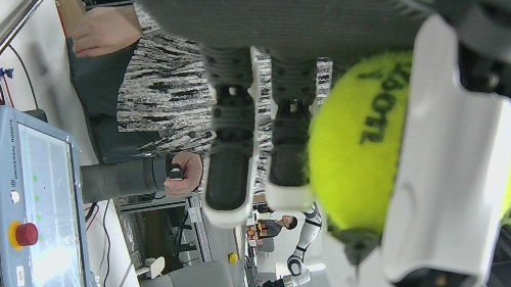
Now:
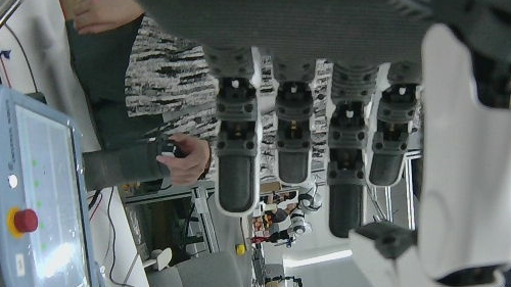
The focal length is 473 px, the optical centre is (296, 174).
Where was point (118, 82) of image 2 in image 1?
[112, 97]
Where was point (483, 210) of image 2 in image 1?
moved
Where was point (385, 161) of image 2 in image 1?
moved
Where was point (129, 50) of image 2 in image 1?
[124, 68]
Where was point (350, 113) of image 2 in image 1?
moved
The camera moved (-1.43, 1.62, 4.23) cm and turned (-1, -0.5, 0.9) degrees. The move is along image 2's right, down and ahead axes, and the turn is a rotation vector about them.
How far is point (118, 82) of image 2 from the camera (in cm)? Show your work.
In image 1: (112, 97)
Lens distortion: small
Corrected for the turn = (112, 97) rotated by (1, 0.5, -0.9) degrees = (115, 92)
Parallax in y = 92 - 82 = 10 px
Pixels from centre = 92 - 174 = -82 px
Depth = (focal length * move down - pixels from centre * move ahead) / parallax = (473 * 1.62 - (-82) * 4.23) / 10 = (766.26 - (-346.86)) / 10 = 1113.12 / 10 = 111.3 cm
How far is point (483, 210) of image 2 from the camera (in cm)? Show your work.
In image 1: it moved, so can't triangulate
Depth ≈ 8.2 cm
